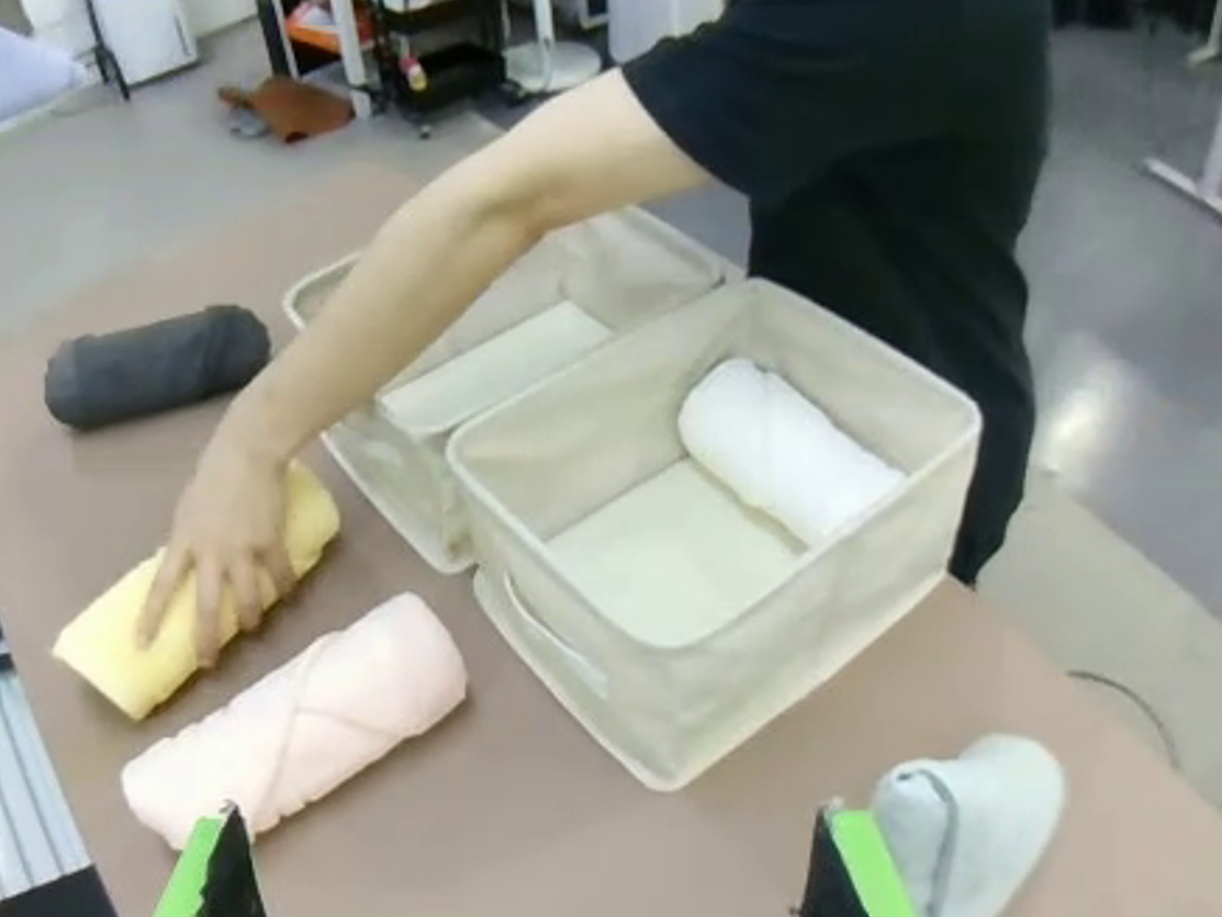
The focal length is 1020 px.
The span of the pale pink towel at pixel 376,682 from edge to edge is 78 millimetres.
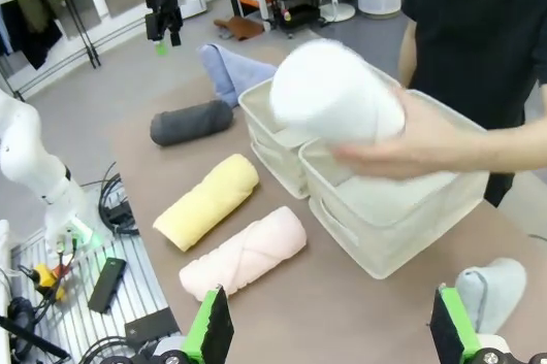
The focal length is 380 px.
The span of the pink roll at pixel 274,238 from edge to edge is 76 millimetres.
